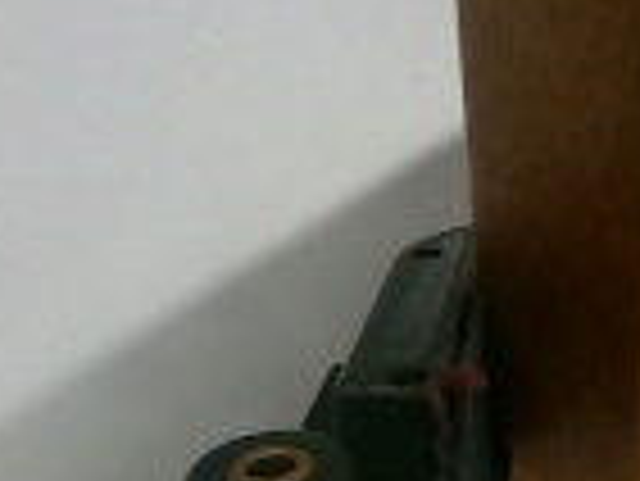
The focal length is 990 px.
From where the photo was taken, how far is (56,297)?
17.8 cm

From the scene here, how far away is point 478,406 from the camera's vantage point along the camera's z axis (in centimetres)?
8.4

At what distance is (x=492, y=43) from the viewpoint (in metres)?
0.072

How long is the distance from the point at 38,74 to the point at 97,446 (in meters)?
0.083

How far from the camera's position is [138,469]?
15.8 centimetres

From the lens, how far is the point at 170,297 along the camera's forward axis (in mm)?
178

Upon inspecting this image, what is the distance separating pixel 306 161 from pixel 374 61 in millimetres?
32

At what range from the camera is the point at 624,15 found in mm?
61

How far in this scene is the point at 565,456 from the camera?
3.39 inches

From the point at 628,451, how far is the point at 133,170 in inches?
5.25

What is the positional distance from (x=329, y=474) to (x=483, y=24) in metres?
0.034

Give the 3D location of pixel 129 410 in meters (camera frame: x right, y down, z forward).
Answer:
(-0.028, 0.027, 0.165)

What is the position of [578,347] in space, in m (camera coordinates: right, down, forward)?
(0.021, 0.009, 0.078)

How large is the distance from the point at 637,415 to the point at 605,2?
34 millimetres

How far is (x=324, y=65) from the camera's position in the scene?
0.213m

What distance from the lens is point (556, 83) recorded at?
0.068 metres

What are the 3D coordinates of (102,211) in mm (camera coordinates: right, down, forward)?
(-37, -5, 189)
